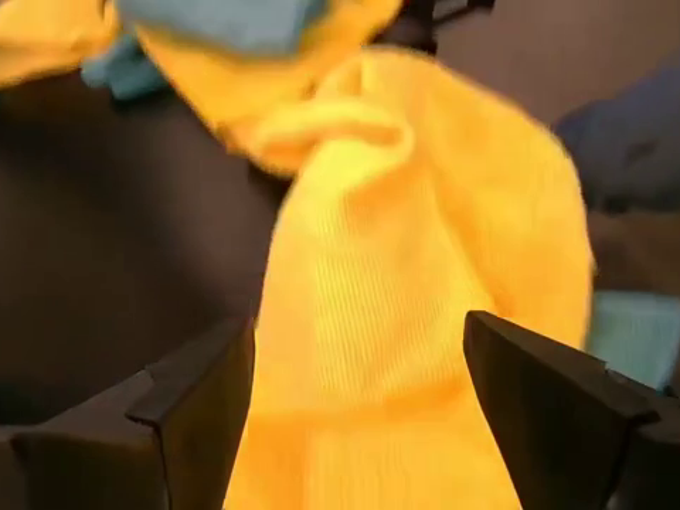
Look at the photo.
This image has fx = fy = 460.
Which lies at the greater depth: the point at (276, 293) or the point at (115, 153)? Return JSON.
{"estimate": "point at (115, 153)"}
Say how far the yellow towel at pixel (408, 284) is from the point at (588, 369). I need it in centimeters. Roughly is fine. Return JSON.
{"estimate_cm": 11}
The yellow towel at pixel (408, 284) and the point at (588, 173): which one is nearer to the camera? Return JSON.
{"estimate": "yellow towel at pixel (408, 284)"}
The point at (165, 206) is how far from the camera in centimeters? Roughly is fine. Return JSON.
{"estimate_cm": 29}
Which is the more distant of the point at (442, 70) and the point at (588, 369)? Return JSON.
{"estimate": "point at (442, 70)"}
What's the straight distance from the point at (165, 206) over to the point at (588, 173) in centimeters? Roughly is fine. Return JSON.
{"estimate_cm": 57}
